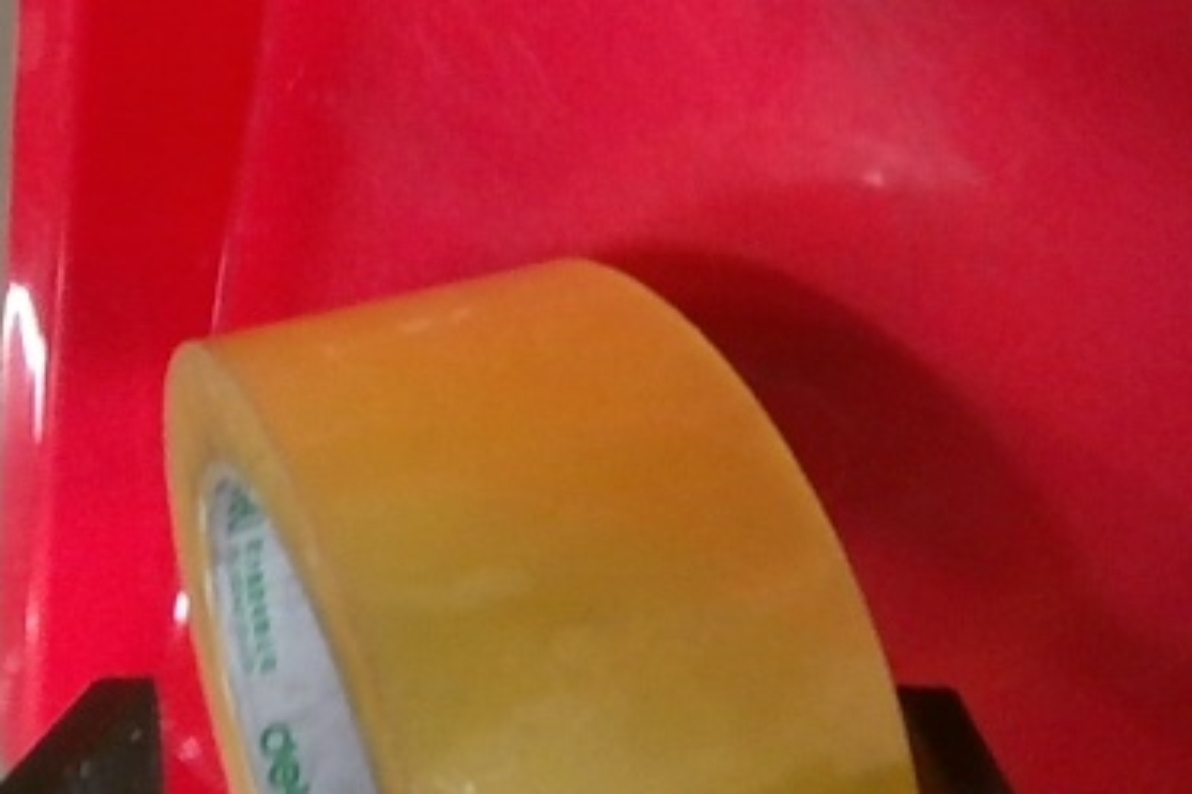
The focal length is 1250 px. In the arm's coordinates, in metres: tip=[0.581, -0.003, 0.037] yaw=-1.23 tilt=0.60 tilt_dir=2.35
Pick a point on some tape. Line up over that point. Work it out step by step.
Tape: pixel (560, 731)
Spot straight below the gripper: (677, 570)
Gap right in the picture ≈ 0.025 m, ignoring height (the point only appears left of the landing spot because of the viewpoint)
Gap up in the picture ≈ 0.032 m, ignoring height (the point only appears below the landing spot because of the viewpoint)
Picture right, in the arm's axes = (cos(yaw), sin(yaw)) = (cos(-1.23), sin(-1.23)) = (0.334, -0.942)
Picture up, in the arm's axes = (-sin(yaw), cos(yaw)) = (0.942, 0.334)
Move = gap right * picture right + gap up * picture up = 0.025 * (0.334, -0.942) + 0.032 * (0.942, 0.334) = (0.038, -0.013) m
New position = tip + move = (0.581, -0.003) + (0.038, -0.013) = (0.619, -0.016) m
Length of the move = sqrt(0.038^2 + (-0.013)^2) = 0.040 m
Lined up already (within 0.02 m)? 0.040 >= 0.02, so no
